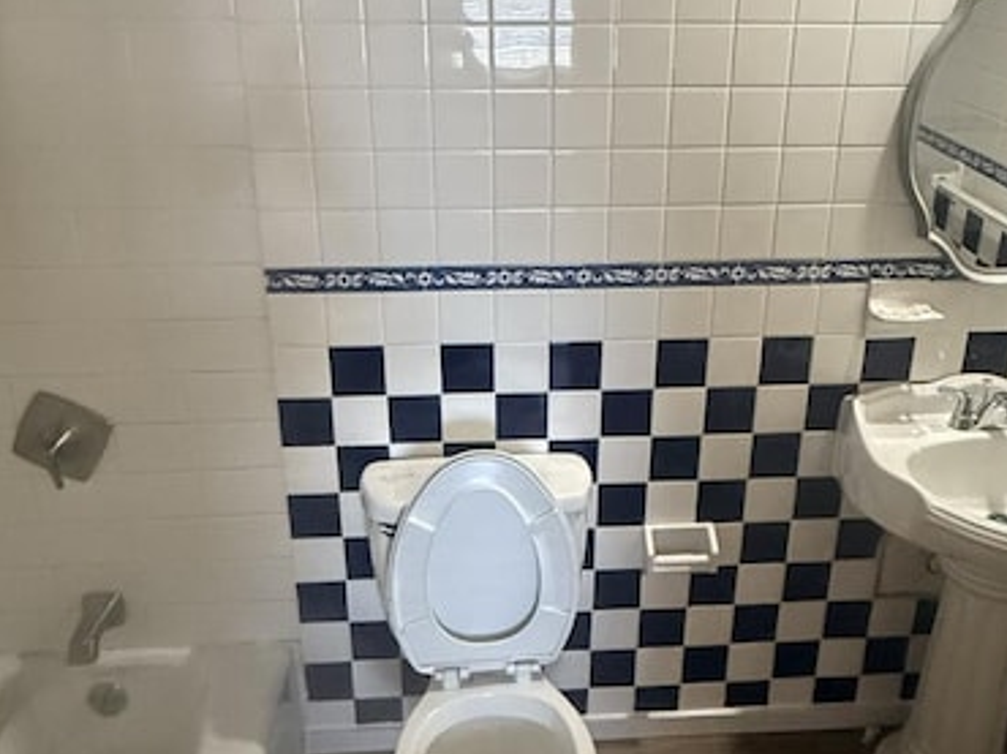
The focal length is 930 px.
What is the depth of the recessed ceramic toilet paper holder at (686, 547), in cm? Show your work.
Endpoints: (643, 546), (720, 546)
Actual size ≈ 13.9 cm
Apparent size = 720 − 643 = 77 px
Distance from the camera = focal length × actual size / apparent size = 930 × 13.9 / 77 = 167.9 cm
